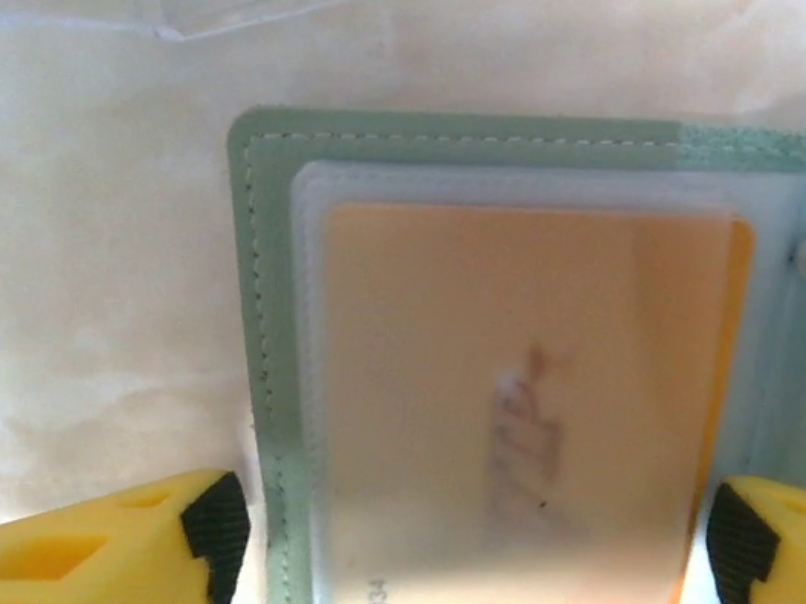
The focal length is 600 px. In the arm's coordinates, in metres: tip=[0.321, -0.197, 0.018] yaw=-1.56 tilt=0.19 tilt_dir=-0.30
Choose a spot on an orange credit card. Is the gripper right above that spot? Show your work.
Orange credit card: pixel (495, 371)
Spot straight below the gripper: (475, 495)
Error right in the image: about 0.002 m
Error up in the image: about 0.022 m
Image right, in the arm's axes = (cos(yaw), sin(yaw)) = (cos(-1.56), sin(-1.56)) = (0.011, -1.000)
Image up, in the arm's axes = (-sin(yaw), cos(yaw)) = (1.000, 0.011)
Move = error right * image right + error up * image up = 0.002 * (0.011, -1.000) + 0.022 * (1.000, 0.011) = (0.022, -0.002) m
Goal = tip + move = (0.321, -0.197) + (0.022, -0.002) = (0.343, -0.199) m
Distance to move = sqrt(0.022^2 + (-0.002)^2) = 0.022 m
Lined up (within 0.02 m)? 0.022 >= 0.02, so no
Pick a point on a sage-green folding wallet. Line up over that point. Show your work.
Sage-green folding wallet: pixel (451, 141)
Spot straight below the gripper: (475, 495)
Error right in the image: about -0.003 m
Error up in the image: about 0.055 m
Image right, in the arm's axes = (cos(yaw), sin(yaw)) = (cos(-1.56), sin(-1.56)) = (0.011, -1.000)
Image up, in the arm's axes = (-sin(yaw), cos(yaw)) = (1.000, 0.011)
Move = error right * image right + error up * image up = -0.003 * (0.011, -1.000) + 0.055 * (1.000, 0.011) = (0.055, 0.004) m
Goal = tip + move = (0.321, -0.197) + (0.055, 0.004) = (0.376, -0.193) m
Distance to move = sqrt(0.055^2 + 0.004^2) = 0.055 m
Lined up already (within 0.02 m)? 0.055 >= 0.02, so no
